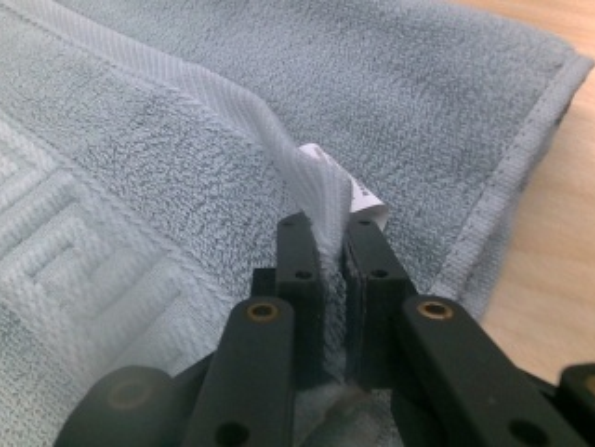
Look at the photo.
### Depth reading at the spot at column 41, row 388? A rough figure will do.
roughly 0.09 m

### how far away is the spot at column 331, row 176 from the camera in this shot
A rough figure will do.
roughly 0.10 m

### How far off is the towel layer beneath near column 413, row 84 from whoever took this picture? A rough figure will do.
roughly 0.12 m

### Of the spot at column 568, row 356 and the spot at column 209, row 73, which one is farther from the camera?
the spot at column 209, row 73

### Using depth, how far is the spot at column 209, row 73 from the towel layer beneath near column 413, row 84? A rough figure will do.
roughly 0.07 m

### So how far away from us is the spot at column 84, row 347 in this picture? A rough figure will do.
roughly 0.09 m

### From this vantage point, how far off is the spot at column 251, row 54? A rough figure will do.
roughly 0.15 m

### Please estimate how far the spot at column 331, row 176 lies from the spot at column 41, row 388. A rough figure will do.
roughly 0.08 m

